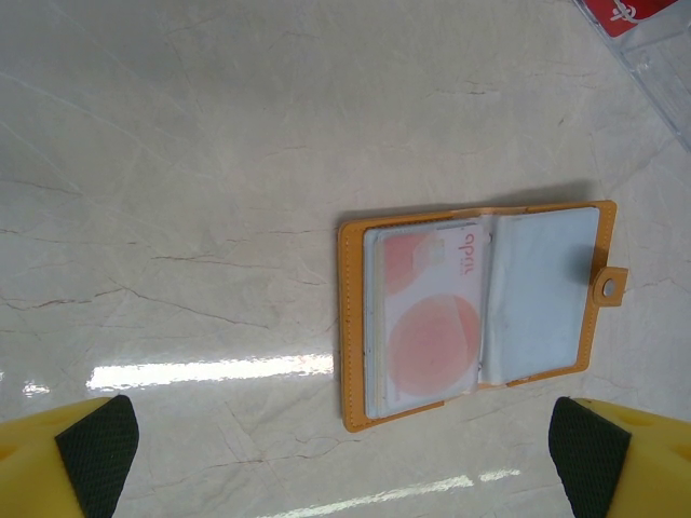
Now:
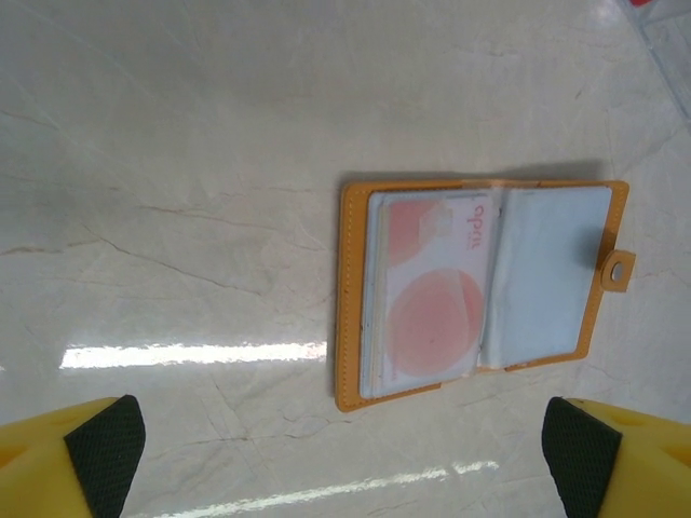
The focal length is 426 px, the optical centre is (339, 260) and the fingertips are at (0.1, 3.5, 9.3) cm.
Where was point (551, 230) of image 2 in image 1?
[541, 252]
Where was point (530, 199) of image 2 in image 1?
[519, 224]
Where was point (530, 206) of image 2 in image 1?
[519, 231]
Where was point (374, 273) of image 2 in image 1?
[372, 303]
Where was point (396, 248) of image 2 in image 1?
[392, 279]
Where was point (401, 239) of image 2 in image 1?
[396, 270]
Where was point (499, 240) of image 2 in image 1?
[491, 264]
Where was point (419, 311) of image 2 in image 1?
[418, 336]
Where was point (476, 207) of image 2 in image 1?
[467, 235]
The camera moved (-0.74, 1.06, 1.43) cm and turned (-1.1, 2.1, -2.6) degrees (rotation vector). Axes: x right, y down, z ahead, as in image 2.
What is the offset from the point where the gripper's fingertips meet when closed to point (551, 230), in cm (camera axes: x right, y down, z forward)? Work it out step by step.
Same point in image 1: (541, 252)
Lens distortion: small
Without the rotation = (541, 252) rotated by (1.1, -2.1, 2.6) degrees = (523, 253)
Disparity in x = 523 − 551 = -28 px
Pixels from centre = 523 − 339 = 184 px
Depth = (focal length × move right − pixels from centre × move ahead) ÷ disparity = (426 × (-0.74) − 184 × 1.43) ÷ (-28) = (-315.24 − 263.12) ÷ (-28) = -578.36 ÷ (-28) = 20.7 cm
Right of the camera = (x − centre x) × depth ÷ focal length = (551 − 339) × 20.7 ÷ 426 = 10.3 cm
Down from the camera = (y − centre y) × depth ÷ focal length = (230 − 260) × 20.7 ÷ 426 = -1.5 cm
From the fingertips = (right, down, depth) − fingertips = (10.3, -1.5, 20.7) − (0.1, 3.5, 9.3) = (10.2, -5.0, 11.4) cm
Between the fingers? no
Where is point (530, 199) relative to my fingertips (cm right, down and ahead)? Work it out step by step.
Same point in image 1: (519, 224)
Lens distortion: small
Without the rotation = (519, 224) rotated by (1.1, -2.1, 2.6) degrees = (503, 224)
Disparity in x = 503 − 530 = -27 px
Pixels from centre = 503 − 339 = 164 px
Depth = (focal length × move right − pixels from centre × move ahead) ÷ disparity = (426 × (-0.74) − 164 × 1.43) ÷ (-27) = (-315.24 − 234.52) ÷ (-27) = -549.76 ÷ (-27) = 20.4 cm
Right of the camera = (x − centre x) × depth ÷ focal length = (530 − 339) × 20.4 ÷ 426 = 9.1 cm
Down from the camera = (y − centre y) × depth ÷ focal length = (199 − 260) × 20.4 ÷ 426 = -2.9 cm
From the fingertips = (right, down, depth) − fingertips = (9.1, -2.9, 20.4) − (0.1, 3.5, 9.3) = (9.0, -6.4, 11.1) cm
Between the fingers? no
